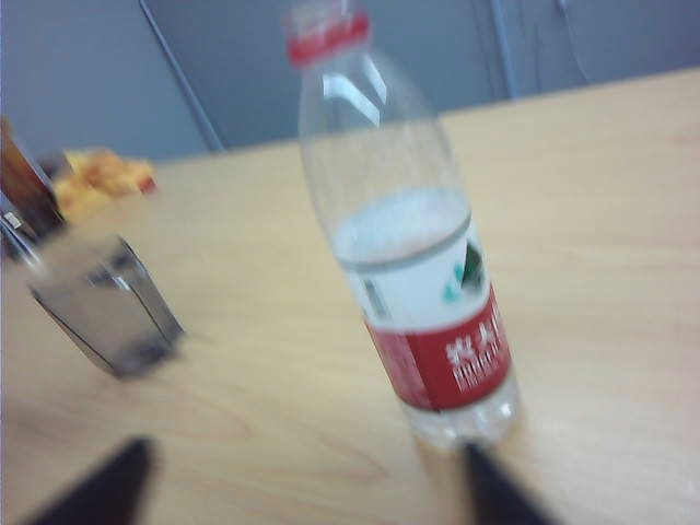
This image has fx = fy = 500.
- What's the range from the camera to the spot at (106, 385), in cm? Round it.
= 44
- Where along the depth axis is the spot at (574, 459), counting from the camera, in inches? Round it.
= 9
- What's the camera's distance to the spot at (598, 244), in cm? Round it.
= 36
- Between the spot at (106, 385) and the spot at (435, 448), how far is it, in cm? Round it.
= 31
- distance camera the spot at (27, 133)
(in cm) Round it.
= 204
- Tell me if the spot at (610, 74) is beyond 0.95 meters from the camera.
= Yes
